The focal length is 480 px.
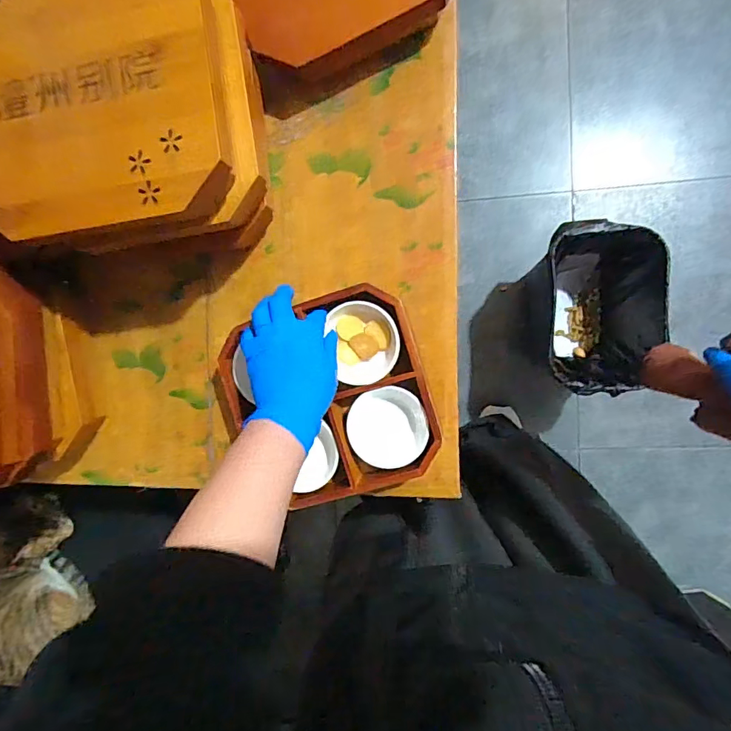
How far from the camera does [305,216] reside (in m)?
0.541

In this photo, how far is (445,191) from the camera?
515 mm

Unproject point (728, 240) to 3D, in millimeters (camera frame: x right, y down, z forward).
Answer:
(858, -296, 1129)

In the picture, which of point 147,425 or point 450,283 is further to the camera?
point 147,425

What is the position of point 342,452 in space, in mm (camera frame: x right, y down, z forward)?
(-24, 92, 505)

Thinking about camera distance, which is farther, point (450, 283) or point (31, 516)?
point (31, 516)

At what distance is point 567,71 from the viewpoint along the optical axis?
44.36 inches

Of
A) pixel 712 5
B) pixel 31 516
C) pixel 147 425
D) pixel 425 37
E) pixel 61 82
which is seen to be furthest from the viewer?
pixel 712 5

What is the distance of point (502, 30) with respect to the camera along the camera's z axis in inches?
46.00

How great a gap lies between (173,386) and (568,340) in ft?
2.755

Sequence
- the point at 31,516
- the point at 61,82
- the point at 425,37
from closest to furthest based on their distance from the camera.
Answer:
the point at 61,82
the point at 425,37
the point at 31,516

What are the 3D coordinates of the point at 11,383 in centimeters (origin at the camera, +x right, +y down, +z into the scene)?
(-34.4, 1.8, 46.5)

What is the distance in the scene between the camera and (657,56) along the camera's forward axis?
1.109 meters

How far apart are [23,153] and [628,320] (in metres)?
0.982

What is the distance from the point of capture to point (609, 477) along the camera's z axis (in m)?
1.241

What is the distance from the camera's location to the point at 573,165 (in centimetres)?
113.1

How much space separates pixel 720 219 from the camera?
112.5 centimetres

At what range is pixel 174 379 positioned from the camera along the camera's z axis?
583 millimetres

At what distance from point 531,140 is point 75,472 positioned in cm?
118.1

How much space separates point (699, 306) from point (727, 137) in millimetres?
387

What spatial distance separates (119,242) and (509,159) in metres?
1.044

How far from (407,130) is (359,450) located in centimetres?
34.7

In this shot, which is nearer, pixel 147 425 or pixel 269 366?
pixel 269 366
